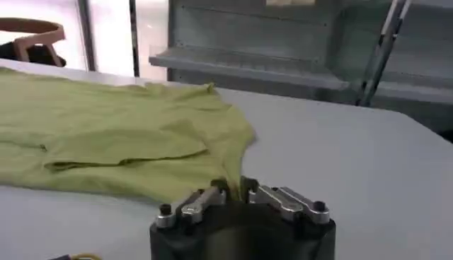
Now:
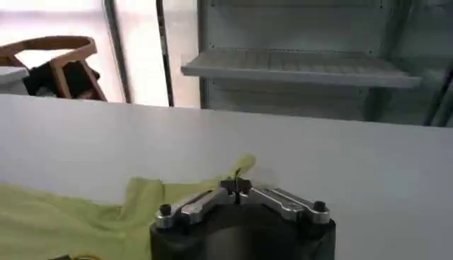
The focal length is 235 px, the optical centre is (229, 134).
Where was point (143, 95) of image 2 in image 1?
hidden
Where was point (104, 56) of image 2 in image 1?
[72, 44]
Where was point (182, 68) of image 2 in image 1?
[151, 58]
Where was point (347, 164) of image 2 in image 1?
[261, 115]
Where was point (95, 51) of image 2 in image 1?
[64, 38]
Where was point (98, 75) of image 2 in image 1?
[65, 62]
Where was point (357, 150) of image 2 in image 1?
[271, 109]
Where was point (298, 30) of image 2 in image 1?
[258, 36]
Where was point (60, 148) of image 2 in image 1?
[42, 93]
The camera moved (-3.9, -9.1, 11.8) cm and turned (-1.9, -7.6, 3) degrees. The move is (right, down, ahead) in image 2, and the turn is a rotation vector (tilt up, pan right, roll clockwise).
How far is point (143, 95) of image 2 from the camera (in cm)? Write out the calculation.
Match in image 1: hidden, so can't triangulate
Depth ≈ 178.5 cm
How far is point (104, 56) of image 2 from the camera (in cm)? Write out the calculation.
Match in image 1: (72, 44)
Lens distortion: small
Corrected for the turn = (72, 44) rotated by (1.9, 7.6, -3) degrees = (108, 49)
Disparity in y = 49 − 56 = -7 px, too small to triangulate
Depth ≈ 171.8 cm
